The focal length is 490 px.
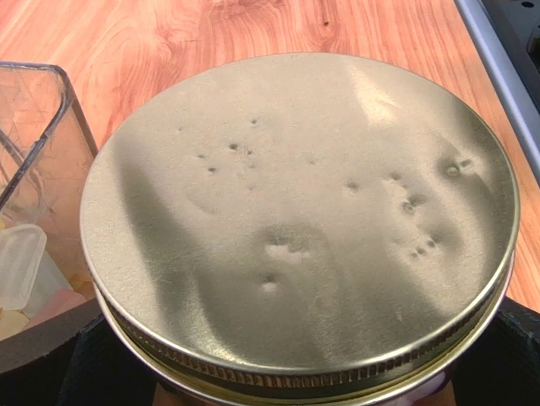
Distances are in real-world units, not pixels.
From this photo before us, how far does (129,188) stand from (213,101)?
1.08 inches

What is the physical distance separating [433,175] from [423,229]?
12mm

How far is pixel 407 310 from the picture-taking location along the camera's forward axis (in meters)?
0.07

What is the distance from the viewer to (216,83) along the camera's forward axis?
110 millimetres

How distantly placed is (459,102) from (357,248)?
43 mm

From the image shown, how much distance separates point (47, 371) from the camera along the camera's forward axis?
8.1 cm

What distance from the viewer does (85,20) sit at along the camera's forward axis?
0.26m

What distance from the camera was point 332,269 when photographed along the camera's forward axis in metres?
0.08

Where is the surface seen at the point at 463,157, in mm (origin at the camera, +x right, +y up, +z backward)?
(36, 8, -89)

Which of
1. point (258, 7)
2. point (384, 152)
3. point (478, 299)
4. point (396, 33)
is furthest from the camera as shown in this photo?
point (258, 7)

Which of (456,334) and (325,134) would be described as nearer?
(456,334)

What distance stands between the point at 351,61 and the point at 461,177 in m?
0.04

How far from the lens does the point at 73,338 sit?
0.305 ft

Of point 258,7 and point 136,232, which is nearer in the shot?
point 136,232

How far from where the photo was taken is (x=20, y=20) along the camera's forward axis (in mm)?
258

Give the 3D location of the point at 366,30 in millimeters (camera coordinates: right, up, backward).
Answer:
(47, 84, -240)

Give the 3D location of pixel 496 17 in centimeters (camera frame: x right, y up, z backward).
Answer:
(11.0, 9.0, -23.2)

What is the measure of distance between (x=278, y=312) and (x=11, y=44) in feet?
0.76

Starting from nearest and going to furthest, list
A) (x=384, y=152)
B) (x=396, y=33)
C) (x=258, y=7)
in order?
(x=384, y=152) < (x=396, y=33) < (x=258, y=7)

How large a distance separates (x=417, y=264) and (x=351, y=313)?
0.01m

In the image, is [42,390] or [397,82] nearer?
[42,390]

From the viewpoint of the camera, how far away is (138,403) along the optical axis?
12.3cm

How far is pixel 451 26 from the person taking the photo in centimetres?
23.9
